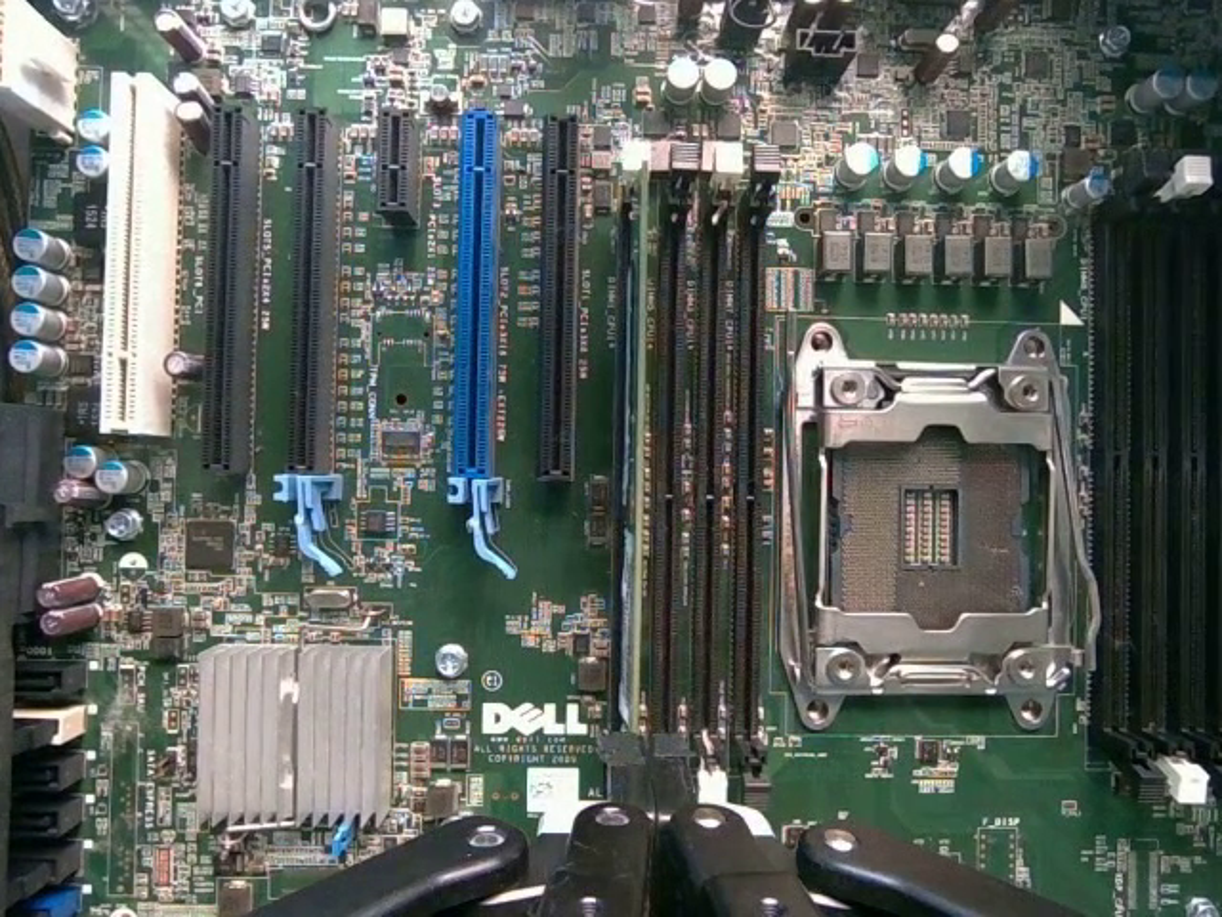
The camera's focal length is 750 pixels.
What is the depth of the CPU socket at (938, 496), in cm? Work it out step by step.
Real size ≈ 8.4 cm
Opposite edges: (938, 365), (938, 694)
Size in pixels = 694 - 365 = 329 px
Depth = focal length · real size / size in pixels = 750 · 8.4 / 329 = 19.1 cm
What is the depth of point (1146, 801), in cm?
18.1
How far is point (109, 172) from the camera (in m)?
0.177
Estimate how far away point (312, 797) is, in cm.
18.3
